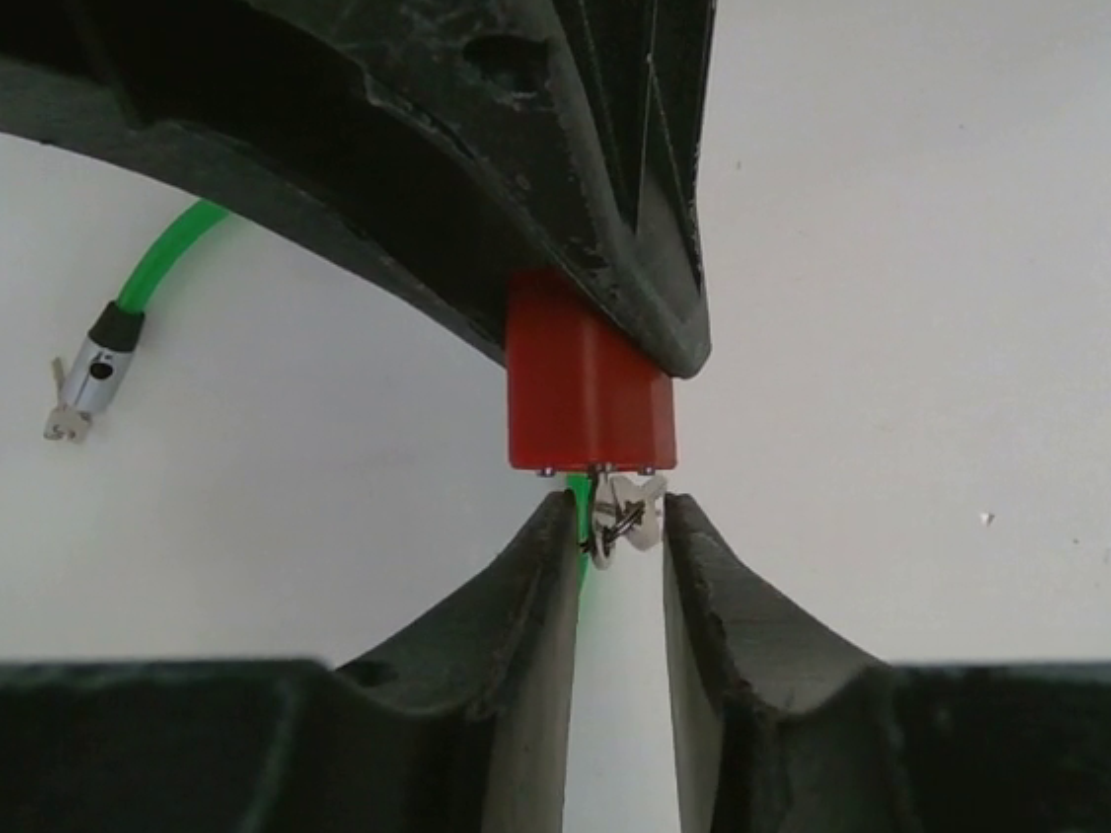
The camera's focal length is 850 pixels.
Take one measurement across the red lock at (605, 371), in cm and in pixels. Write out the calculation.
True span: about 2.5 cm
Edge pixels: (508, 371), (662, 371)
Span in the image = 662 - 508 = 154 px
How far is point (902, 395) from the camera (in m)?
0.298
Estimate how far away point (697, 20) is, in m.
0.124
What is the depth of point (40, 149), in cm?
45.6
